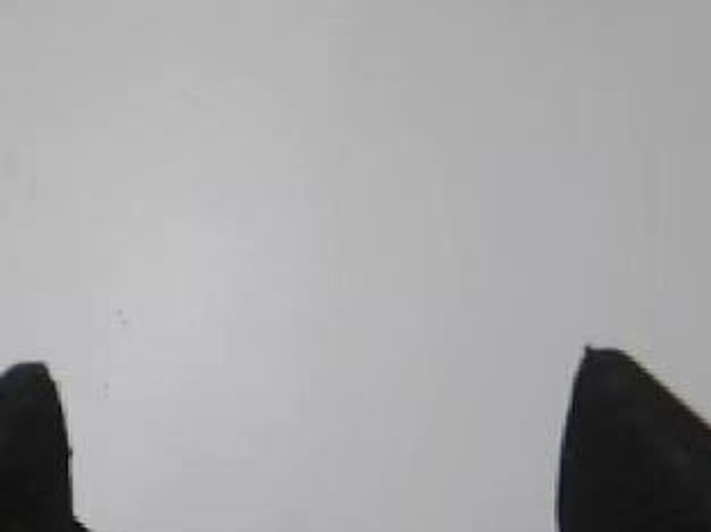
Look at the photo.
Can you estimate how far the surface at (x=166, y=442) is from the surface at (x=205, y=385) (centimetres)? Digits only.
2.0

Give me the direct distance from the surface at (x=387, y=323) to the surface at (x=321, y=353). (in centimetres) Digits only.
2.3

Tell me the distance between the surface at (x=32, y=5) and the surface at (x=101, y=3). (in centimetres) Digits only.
2.4

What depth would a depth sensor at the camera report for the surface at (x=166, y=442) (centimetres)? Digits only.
33.4

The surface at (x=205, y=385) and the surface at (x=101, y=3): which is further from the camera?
surface at (x=101, y=3)

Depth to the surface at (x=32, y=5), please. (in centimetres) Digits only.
39.8

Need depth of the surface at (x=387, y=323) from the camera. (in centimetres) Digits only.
35.2

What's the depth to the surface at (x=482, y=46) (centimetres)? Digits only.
39.6

